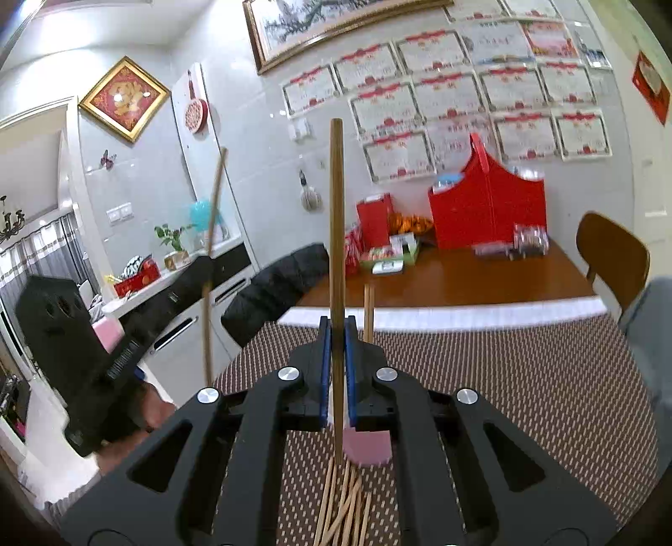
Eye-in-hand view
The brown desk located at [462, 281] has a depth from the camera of 61.6 cm.
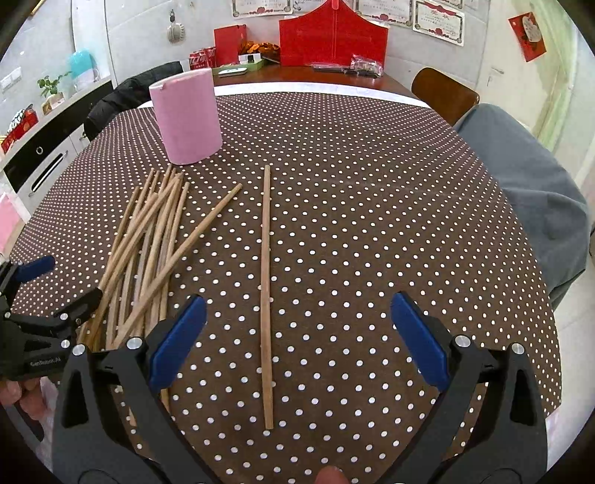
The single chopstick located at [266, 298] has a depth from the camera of 14.6 cm.
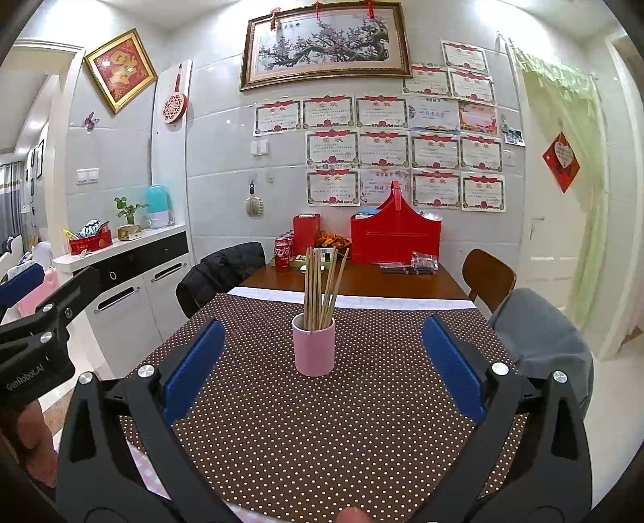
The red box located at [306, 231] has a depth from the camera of 118.7 cm.
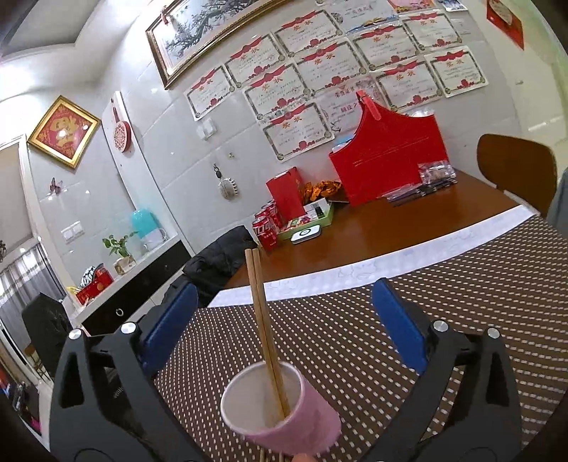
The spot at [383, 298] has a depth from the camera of 9.3 cm.
